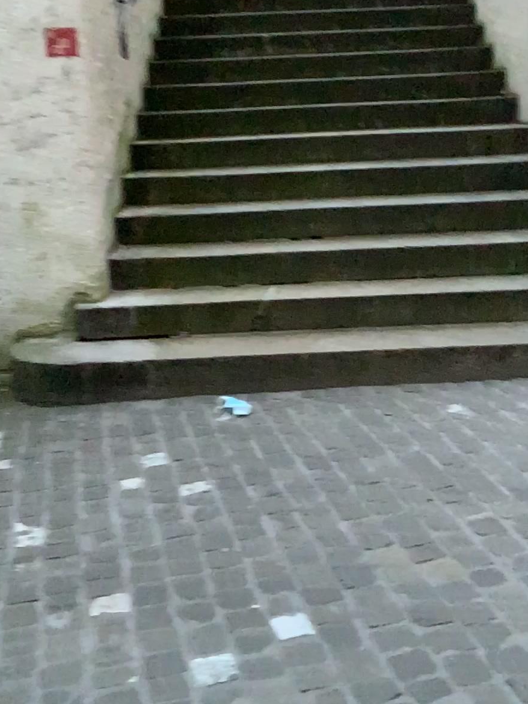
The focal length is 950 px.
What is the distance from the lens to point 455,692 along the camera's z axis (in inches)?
84.5

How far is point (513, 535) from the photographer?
277 centimetres

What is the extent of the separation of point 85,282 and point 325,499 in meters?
1.90

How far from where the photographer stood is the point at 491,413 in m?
3.67

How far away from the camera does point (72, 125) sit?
172 inches

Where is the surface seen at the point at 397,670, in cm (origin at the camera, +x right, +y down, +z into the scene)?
(30, 72, 223)

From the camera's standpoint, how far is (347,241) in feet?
15.7

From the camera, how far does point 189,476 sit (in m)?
3.31

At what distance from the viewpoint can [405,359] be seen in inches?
162

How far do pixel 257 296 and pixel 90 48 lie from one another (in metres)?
1.41

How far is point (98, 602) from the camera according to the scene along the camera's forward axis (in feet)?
8.52

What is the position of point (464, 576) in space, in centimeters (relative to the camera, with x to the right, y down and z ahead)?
(54, 59, 258)

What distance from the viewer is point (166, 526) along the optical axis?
298 centimetres

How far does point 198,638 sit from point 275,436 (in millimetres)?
1263

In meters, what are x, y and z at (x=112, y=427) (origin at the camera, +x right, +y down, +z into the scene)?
(-0.59, 0.29, 3.79)
